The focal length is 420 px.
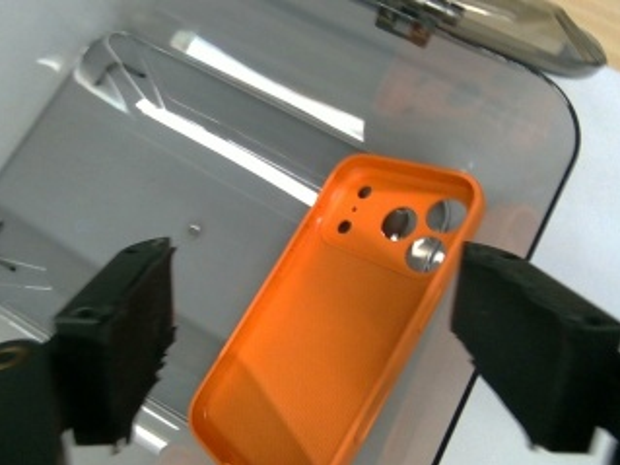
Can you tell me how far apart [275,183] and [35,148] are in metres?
0.134

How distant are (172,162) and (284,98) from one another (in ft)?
0.233

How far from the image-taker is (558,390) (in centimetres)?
7.1

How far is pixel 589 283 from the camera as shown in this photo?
0.222 m

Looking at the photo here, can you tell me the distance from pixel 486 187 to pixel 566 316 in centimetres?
17.1

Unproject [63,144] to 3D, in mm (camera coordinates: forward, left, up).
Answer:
(221, 136, 48)

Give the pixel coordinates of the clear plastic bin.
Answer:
[103,195]

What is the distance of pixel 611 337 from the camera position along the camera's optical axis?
6.8 cm

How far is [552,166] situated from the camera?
23.4 centimetres

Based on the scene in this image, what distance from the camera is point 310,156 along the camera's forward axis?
22.7cm

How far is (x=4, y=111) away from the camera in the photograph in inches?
8.26

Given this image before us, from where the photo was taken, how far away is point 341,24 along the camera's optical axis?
244 millimetres

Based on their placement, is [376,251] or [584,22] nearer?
[376,251]

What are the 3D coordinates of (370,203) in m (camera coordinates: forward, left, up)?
(0.212, -0.029, 0.014)

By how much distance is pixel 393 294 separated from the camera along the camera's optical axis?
0.203 meters

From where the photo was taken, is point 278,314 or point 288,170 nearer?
point 278,314

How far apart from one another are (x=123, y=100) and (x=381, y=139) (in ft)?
0.475

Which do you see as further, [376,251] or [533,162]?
[533,162]
